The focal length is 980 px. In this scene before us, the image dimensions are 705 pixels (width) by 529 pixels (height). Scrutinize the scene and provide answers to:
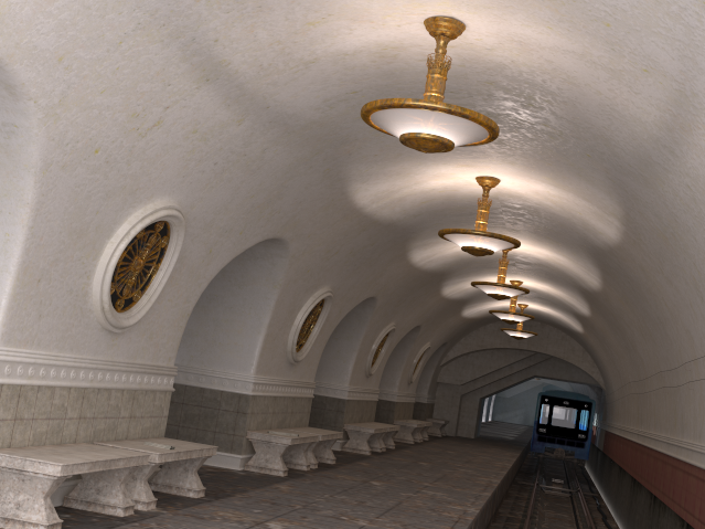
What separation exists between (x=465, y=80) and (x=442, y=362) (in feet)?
75.6

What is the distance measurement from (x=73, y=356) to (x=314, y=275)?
18.9 ft

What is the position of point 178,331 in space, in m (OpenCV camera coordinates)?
(-1.76, 0.69, 10.03)

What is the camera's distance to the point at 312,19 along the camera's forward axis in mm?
7030

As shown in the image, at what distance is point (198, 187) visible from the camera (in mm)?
8783

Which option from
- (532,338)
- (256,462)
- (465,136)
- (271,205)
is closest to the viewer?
(465,136)

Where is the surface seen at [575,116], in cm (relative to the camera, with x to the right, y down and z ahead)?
(190, -126, 829)

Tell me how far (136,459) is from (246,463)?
5.04 m

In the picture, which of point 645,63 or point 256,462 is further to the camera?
point 256,462

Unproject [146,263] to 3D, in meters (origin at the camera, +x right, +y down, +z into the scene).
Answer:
(-1.82, -0.01, 8.79)

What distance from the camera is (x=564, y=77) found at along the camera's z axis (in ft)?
24.5

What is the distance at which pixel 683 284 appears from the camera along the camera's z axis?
10.1m

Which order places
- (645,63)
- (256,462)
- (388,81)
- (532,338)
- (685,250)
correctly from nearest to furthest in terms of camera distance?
(645,63) → (388,81) → (685,250) → (256,462) → (532,338)

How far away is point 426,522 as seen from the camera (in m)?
10.2

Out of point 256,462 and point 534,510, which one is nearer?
point 256,462

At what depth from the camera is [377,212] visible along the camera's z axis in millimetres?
12837

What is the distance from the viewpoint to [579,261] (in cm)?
1536

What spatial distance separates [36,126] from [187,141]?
1.74 m

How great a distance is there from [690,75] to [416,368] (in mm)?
20943

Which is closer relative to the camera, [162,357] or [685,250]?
[685,250]

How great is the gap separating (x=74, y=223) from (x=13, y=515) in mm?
2135

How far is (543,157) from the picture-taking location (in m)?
10.1

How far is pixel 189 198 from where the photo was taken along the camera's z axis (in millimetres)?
8809
